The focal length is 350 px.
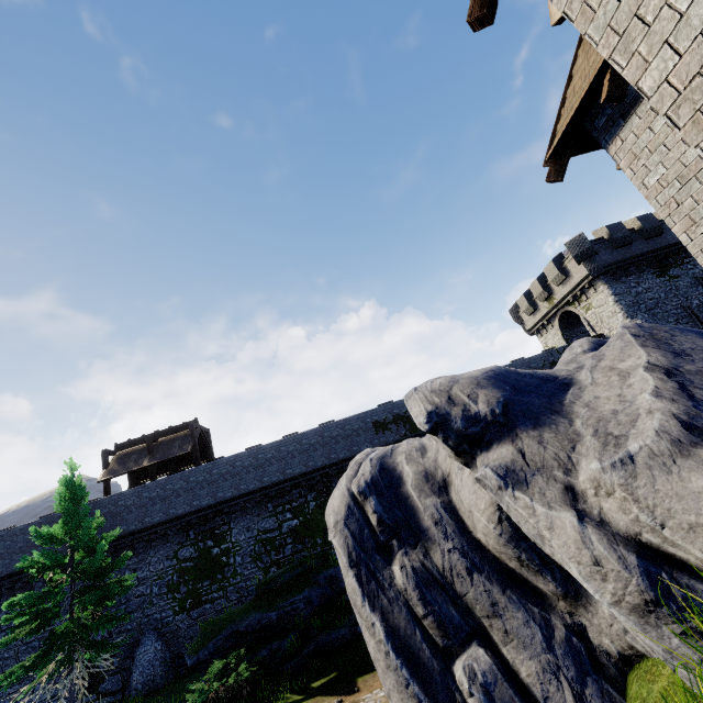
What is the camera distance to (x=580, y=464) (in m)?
2.65

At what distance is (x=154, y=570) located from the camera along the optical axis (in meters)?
21.2

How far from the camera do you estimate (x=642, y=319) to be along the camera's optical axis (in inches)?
920

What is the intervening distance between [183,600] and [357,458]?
22.2 metres

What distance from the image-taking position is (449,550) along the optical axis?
12.1 feet

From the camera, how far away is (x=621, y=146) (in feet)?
20.2

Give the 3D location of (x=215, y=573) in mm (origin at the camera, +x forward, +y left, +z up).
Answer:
(21062, 8129, -13329)

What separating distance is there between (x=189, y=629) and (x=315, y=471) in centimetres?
1099

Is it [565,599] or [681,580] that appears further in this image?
[565,599]

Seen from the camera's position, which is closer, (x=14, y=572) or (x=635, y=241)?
(x=14, y=572)

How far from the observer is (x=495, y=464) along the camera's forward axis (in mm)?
2982

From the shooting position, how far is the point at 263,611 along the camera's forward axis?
15.6 m

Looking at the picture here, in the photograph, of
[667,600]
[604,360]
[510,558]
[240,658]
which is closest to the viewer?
[667,600]

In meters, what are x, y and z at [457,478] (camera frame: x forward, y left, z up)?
(4.07, -1.23, -1.47)

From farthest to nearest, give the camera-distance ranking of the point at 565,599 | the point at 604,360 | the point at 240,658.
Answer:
1. the point at 240,658
2. the point at 604,360
3. the point at 565,599

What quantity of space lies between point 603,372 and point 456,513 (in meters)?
2.16

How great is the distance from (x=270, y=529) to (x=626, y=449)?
2324cm

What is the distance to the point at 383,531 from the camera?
4.23 meters

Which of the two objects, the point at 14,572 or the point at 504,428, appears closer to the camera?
the point at 504,428

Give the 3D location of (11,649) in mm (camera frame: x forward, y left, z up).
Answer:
(19812, 19162, -16810)

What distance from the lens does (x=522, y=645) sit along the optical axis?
2998 mm

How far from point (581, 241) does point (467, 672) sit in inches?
1140

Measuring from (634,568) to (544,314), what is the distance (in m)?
33.0
